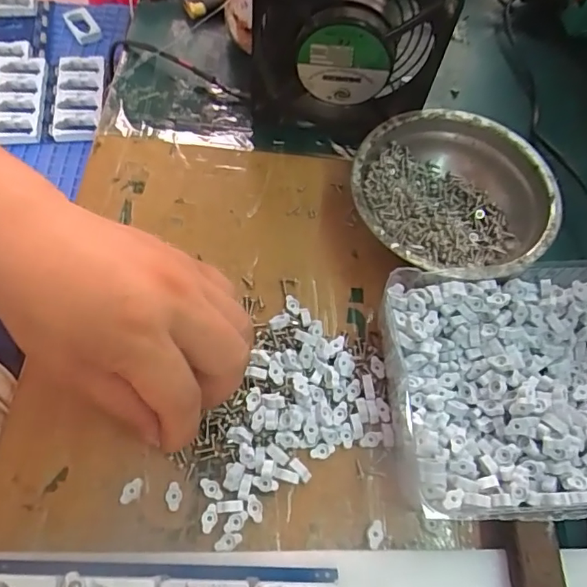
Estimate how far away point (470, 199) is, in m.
0.307
